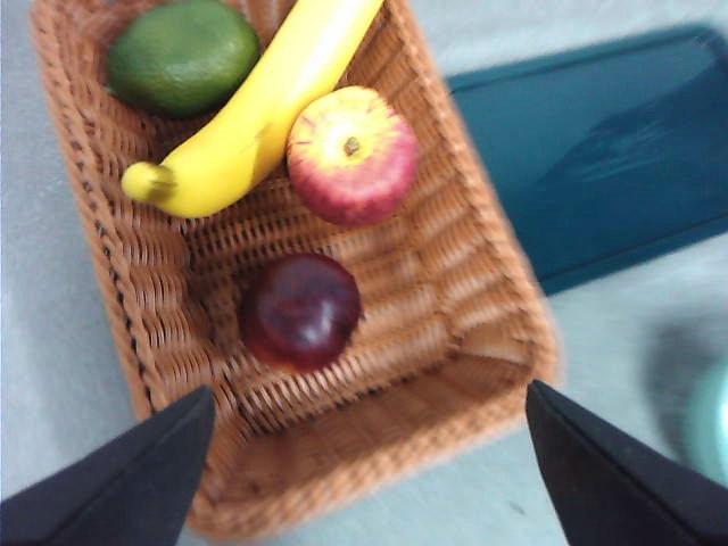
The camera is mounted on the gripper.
Q1. How far in the gripper's pointing direction does the round green fruit at pixel (182,55) lie beyond the fingertips (centimetres)? Return JSON.
A1. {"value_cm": 19}

Q2. In the wrist image, what vertical offset does the round green fruit at pixel (182,55) have from the end effector's pointing axis (centimetres)? Return JSON. Count up as positive.
A2. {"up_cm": 8}

Q3. Camera view: the round green fruit at pixel (182,55) left or right of the gripper? Return JSON.
A3. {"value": "left"}

